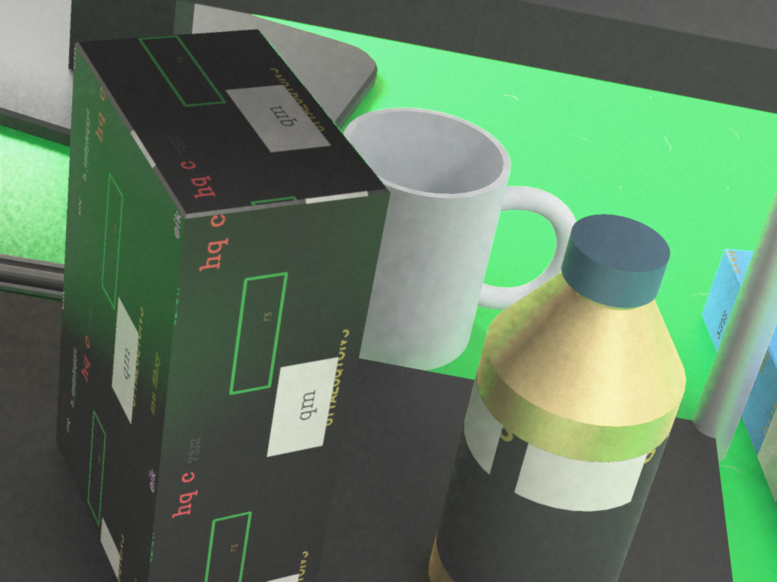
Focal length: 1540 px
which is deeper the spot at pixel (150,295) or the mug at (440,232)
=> The mug at (440,232)
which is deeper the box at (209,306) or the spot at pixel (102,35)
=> The spot at pixel (102,35)
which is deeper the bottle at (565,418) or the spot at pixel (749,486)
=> The spot at pixel (749,486)
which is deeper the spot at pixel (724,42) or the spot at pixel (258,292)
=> The spot at pixel (258,292)
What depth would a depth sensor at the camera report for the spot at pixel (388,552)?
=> Approx. 54.0 centimeters
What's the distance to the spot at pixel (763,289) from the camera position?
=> Approx. 57.9 centimeters
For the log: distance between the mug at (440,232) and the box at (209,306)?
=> Approx. 19.8 centimeters
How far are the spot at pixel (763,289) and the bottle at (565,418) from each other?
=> Approx. 15.7 centimeters
